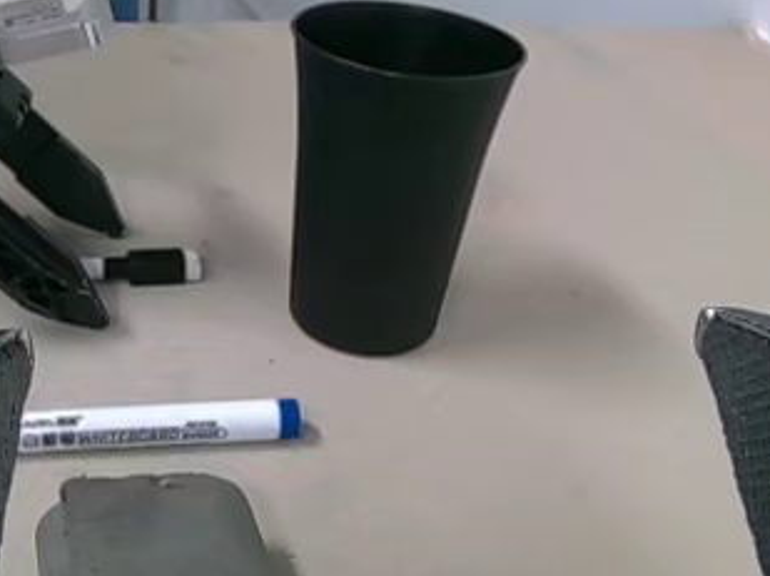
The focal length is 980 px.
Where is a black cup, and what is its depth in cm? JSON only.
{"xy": [402, 81], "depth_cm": 28.6}
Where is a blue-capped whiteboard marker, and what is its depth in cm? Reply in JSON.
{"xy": [165, 425], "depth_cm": 29.2}
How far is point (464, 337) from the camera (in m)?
0.362
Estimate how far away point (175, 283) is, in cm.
37.7
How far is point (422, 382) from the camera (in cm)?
33.6
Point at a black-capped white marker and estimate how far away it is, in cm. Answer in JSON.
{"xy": [148, 268], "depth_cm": 37.3}
